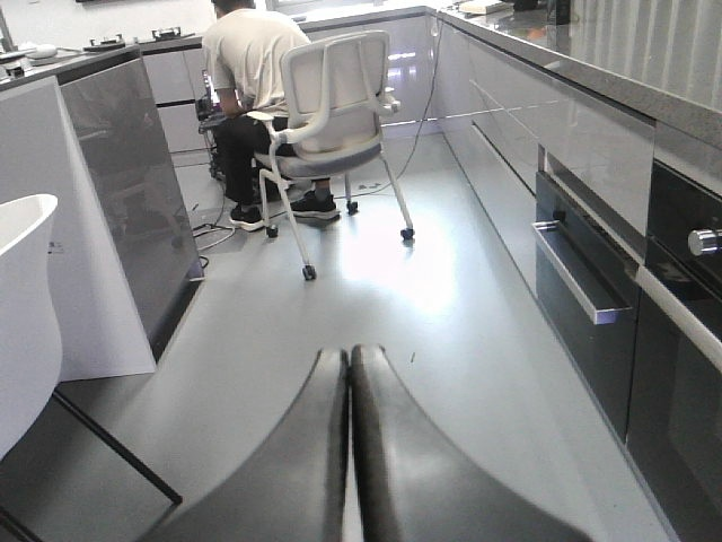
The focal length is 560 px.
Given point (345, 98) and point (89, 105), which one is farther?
point (345, 98)

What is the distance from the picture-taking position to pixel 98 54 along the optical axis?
1.691 m

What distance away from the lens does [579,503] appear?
1146mm

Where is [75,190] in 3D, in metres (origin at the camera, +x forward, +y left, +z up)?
(1.508, 0.731, 0.154)

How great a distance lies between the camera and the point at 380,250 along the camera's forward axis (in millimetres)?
2360

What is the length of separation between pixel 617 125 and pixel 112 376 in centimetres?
152.5

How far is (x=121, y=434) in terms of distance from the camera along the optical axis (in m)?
1.543

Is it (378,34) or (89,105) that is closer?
(89,105)

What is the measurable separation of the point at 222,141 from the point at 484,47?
1268 millimetres

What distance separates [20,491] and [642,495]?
144.4 centimetres

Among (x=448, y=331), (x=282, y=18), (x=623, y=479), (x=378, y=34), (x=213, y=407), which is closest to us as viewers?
(x=623, y=479)

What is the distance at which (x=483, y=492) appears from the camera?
68 millimetres

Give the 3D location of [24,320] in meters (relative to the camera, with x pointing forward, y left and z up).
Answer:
(0.813, 0.467, -0.105)

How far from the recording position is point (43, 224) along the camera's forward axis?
0.839 meters

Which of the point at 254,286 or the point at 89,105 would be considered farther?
the point at 254,286

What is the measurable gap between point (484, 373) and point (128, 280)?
1.065 m

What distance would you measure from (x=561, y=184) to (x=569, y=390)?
0.535 m

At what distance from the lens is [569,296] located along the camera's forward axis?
1411 millimetres

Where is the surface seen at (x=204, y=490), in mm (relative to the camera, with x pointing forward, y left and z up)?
(1319, 334, -570)

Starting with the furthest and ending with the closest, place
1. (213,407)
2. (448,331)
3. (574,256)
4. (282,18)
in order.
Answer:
(282,18) → (448,331) → (213,407) → (574,256)

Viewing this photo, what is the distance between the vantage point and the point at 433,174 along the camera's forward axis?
314.2cm

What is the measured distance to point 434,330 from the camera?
1.769 meters

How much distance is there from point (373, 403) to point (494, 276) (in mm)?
2015
